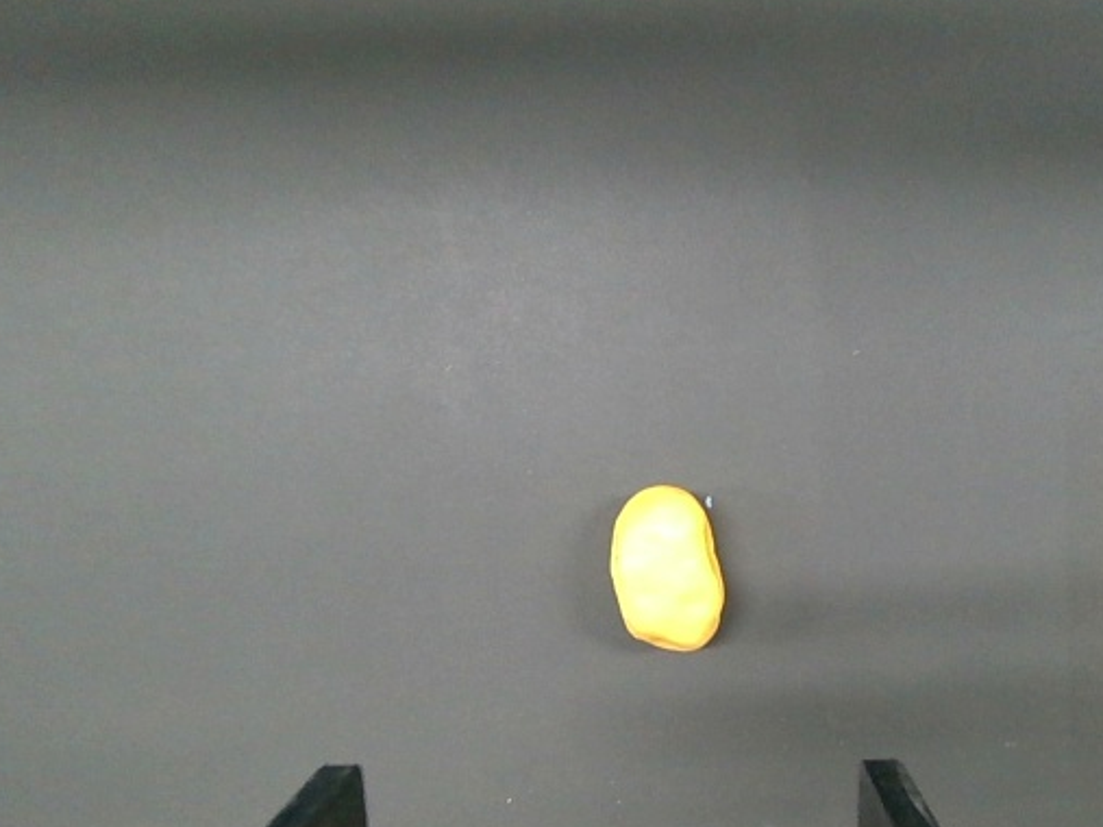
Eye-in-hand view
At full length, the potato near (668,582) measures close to 8.9 cm.
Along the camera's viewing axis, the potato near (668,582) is 45.3 cm out.
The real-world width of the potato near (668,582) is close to 5.8 cm.
